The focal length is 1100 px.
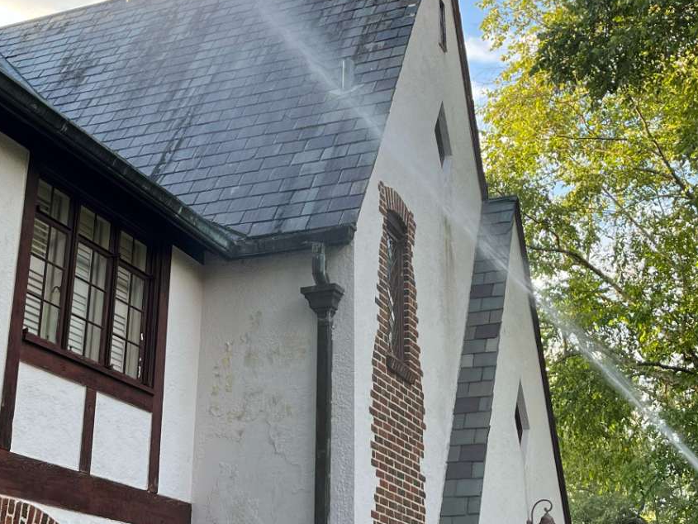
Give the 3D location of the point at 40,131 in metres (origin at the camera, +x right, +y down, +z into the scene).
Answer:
(-2.21, -0.93, 7.75)

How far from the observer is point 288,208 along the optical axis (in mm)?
10590

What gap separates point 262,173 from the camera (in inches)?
441

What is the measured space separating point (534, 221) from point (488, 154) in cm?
191

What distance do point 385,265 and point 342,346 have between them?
1580 mm

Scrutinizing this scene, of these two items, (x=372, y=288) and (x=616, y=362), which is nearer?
(x=372, y=288)

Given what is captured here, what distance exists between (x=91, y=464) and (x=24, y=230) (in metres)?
1.89

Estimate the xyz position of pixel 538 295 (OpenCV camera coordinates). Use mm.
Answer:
(3899, 684, 22753)

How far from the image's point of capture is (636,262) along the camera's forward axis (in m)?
21.2

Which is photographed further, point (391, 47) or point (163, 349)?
point (391, 47)

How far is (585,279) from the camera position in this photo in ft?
70.1

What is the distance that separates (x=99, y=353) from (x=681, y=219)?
13.5 meters

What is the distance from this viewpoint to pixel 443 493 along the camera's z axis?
38.8 ft

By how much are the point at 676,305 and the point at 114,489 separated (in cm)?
1282

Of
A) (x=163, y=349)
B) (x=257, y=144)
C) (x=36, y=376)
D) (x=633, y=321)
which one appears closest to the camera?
(x=36, y=376)

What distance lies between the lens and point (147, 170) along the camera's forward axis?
38.6 feet

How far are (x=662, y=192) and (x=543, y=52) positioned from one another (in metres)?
5.03

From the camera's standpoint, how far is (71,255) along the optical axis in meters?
8.48

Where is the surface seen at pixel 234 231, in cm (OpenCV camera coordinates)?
(-111, -30, 1052)

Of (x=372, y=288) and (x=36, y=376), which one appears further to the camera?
(x=372, y=288)

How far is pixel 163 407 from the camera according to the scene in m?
9.58

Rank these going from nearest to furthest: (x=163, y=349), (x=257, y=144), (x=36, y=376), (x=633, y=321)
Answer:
(x=36, y=376) → (x=163, y=349) → (x=257, y=144) → (x=633, y=321)

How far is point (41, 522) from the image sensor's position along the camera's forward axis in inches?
302
